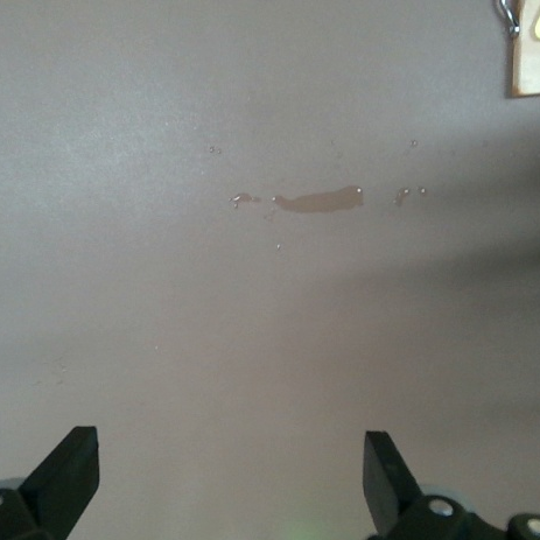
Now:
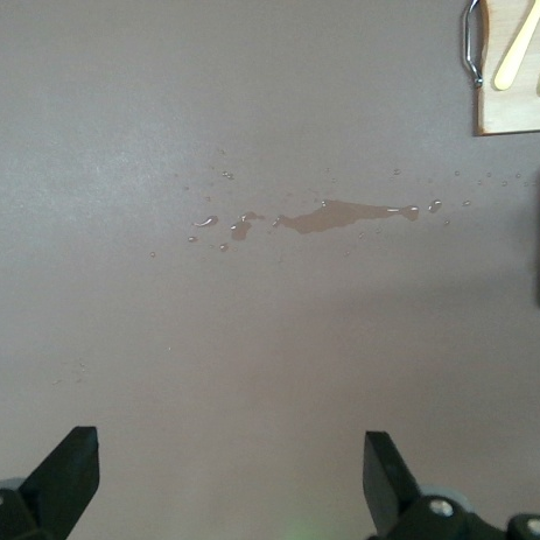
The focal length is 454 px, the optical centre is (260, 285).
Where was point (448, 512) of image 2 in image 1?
on the gripper
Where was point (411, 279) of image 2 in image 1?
[428, 268]
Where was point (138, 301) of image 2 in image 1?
[120, 295]
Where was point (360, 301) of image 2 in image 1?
[370, 293]
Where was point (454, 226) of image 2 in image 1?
[480, 207]
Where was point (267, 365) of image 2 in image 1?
[265, 364]
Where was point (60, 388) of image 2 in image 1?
[40, 389]
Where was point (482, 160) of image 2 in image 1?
[515, 127]
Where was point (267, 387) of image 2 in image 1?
[266, 388]
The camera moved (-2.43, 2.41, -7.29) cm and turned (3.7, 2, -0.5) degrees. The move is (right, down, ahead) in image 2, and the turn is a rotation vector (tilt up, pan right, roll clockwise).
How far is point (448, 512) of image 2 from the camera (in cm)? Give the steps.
Match in image 1: it moves with the camera, so can't triangulate
Depth ≈ 10.1 cm
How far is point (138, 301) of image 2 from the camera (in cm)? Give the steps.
Match in image 1: (120, 295)
Lens distortion: small
Corrected for the turn = (120, 295) rotated by (-3.7, -2, 0.5) degrees = (102, 323)
Shift in x = 102 − 138 = -36 px
Pixels from centre = 102 − 260 = -158 px
Depth = (focal length × move right − pixels from centre × move ahead) ÷ shift = (454 × (-2.43) − (-158) × (-7.29)) ÷ (-36) = (-1103.22 − 1151.82) ÷ (-36) = -2255.04 ÷ (-36) = 62.6 cm
